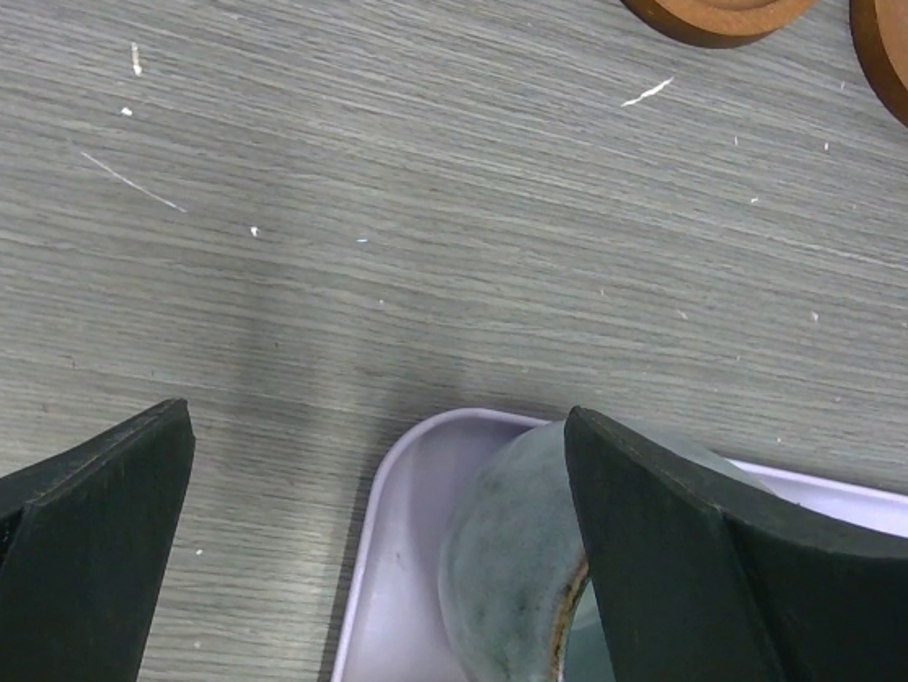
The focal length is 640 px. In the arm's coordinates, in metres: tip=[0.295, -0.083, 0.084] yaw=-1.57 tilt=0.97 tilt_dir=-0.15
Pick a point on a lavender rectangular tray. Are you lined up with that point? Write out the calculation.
Lavender rectangular tray: at (398, 676)
Spot straight below the gripper: (334, 409)
Offset right in the picture ~ 0.024 m
Offset up in the picture ~ -0.091 m
Picture right, in the arm's axes = (cos(yaw), sin(yaw)) = (cos(-1.57), sin(-1.57)) = (0.001, -1.000)
Picture up, in the arm's axes = (-sin(yaw), cos(yaw)) = (1.000, 0.001)
Move = offset right * picture right + offset up * picture up = 0.024 * (0.001, -1.000) + (-0.091) * (1.000, 0.001) = (-0.091, -0.024) m
New position = tip + move = (0.295, -0.083) + (-0.091, -0.024) = (0.204, -0.107) m
Distance to move = sqrt((-0.091)**2 + (-0.024)**2) = 0.094 m
Lined up (within 0.02 m)? 0.094 >= 0.02, so no
